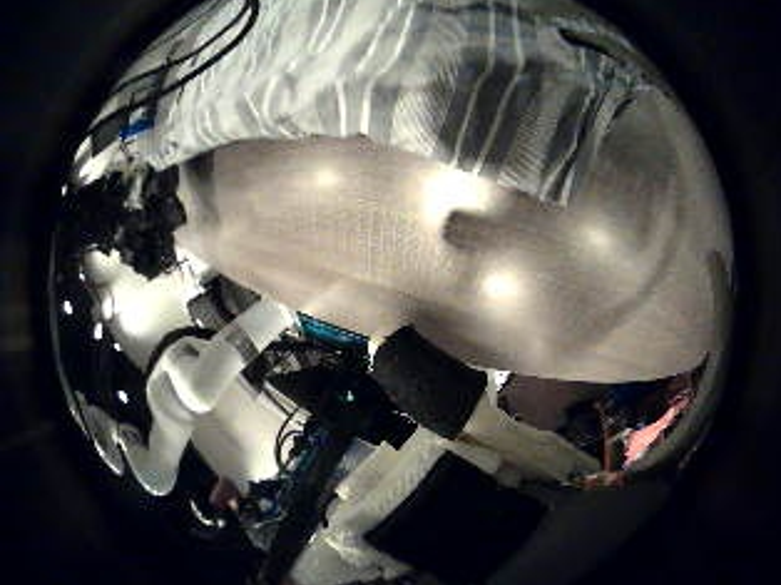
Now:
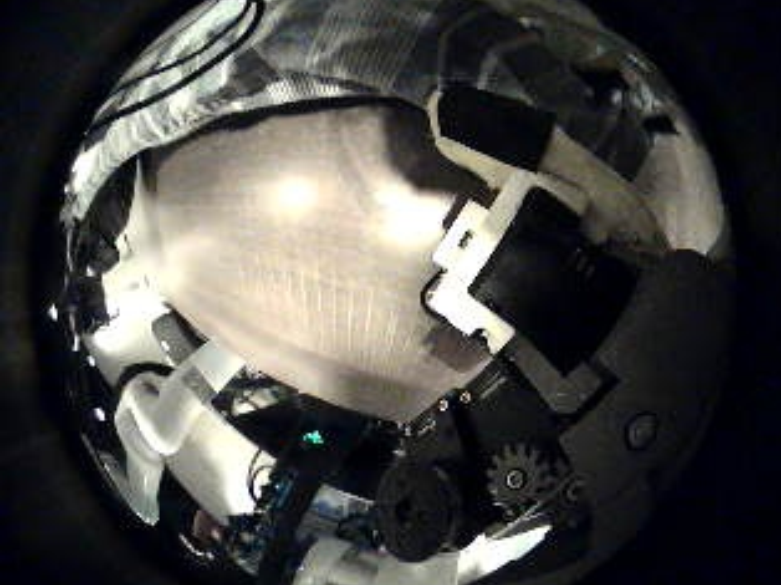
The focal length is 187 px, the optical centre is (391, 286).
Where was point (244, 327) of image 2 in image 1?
[306, 272]
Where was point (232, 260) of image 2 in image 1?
[306, 209]
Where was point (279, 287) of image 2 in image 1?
[350, 226]
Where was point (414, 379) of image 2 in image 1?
[454, 303]
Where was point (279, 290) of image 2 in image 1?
[350, 228]
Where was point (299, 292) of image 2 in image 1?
[368, 228]
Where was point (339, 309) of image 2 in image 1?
[399, 240]
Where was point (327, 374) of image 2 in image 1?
[378, 307]
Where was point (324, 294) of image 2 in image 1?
[389, 228]
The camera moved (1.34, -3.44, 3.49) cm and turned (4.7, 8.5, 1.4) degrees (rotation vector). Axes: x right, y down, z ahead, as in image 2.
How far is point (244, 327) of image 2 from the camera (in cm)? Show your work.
Match in image 1: (306, 272)
Lens distortion: too large to triangulate
Estimated depth ≈ 14.0 cm
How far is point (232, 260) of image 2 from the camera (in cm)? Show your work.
Match in image 1: (306, 209)
Lens distortion: too large to triangulate
Estimated depth ≈ 10.4 cm
